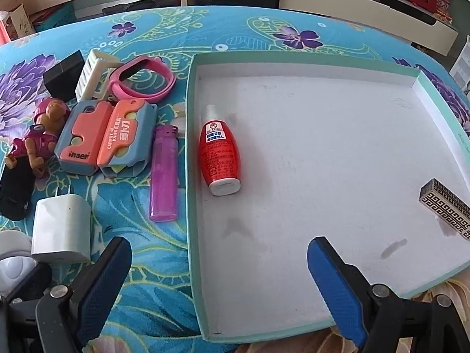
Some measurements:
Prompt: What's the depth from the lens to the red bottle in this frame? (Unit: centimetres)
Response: 16.7 centimetres

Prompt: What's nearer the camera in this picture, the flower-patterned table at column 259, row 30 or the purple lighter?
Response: the purple lighter

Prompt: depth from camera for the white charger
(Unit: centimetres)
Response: 13.4 centimetres

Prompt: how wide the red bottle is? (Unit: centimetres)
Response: 2.7 centimetres

